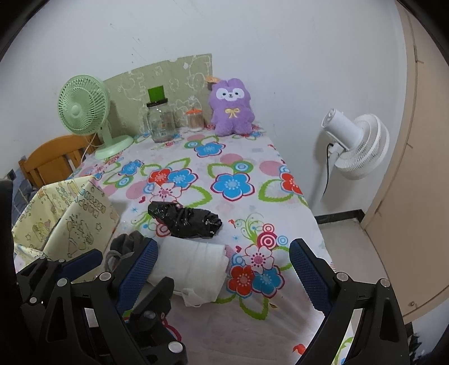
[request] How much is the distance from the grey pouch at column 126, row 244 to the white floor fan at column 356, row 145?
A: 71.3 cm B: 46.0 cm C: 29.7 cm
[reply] A
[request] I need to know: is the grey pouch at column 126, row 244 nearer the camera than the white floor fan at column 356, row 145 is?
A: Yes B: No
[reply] A
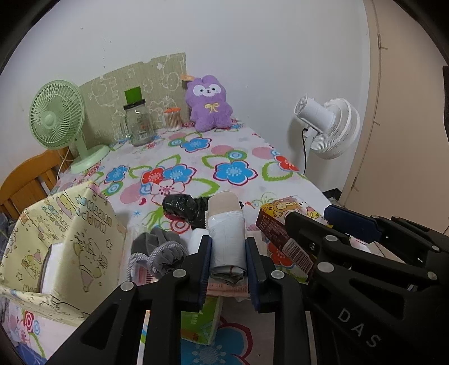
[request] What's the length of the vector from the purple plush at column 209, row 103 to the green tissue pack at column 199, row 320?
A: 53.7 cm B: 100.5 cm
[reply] A
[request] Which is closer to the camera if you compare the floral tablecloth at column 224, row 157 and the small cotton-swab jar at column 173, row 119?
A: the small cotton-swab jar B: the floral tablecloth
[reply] B
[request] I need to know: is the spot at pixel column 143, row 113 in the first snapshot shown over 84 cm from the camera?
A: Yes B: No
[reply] B
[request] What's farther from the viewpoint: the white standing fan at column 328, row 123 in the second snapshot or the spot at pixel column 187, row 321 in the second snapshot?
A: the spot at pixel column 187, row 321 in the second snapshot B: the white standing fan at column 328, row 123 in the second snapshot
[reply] B
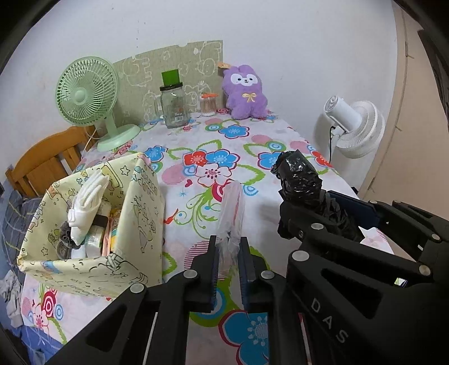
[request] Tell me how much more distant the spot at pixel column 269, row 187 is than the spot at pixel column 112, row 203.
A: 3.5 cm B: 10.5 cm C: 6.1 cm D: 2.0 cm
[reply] C
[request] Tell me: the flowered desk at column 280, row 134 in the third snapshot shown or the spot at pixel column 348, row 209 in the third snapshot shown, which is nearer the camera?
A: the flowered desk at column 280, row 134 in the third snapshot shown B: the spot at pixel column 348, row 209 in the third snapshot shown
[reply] B
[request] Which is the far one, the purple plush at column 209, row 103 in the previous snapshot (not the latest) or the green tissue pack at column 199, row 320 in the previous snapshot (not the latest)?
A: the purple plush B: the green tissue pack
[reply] A
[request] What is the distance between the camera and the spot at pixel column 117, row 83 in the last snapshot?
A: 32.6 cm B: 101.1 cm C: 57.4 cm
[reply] A
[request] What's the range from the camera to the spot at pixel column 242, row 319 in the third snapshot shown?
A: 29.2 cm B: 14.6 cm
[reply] B
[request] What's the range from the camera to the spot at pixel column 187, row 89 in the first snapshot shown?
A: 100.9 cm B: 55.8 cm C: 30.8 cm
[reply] B
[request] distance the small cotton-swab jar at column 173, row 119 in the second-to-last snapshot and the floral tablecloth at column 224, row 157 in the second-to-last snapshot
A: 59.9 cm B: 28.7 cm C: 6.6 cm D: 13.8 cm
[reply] B
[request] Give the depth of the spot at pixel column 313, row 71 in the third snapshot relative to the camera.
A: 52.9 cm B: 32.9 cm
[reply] A
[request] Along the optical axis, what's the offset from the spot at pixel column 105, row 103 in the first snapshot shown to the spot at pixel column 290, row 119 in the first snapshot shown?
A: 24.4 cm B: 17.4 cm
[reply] A
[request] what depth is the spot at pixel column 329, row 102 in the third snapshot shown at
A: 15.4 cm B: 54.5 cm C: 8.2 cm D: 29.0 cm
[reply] B
